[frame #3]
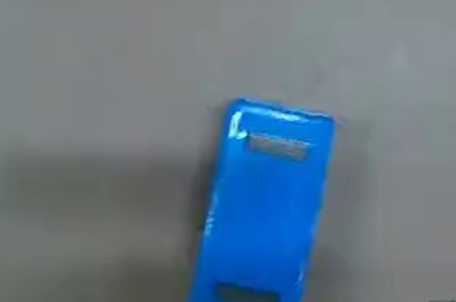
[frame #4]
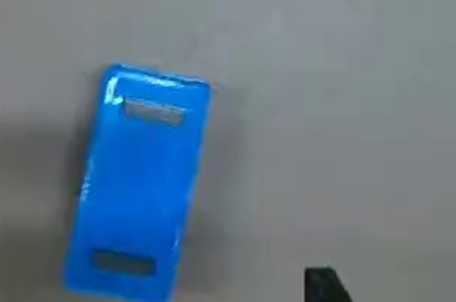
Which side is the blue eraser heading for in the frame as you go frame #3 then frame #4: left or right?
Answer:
left
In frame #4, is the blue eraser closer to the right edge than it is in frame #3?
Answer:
no
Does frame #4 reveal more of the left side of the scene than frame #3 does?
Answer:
no
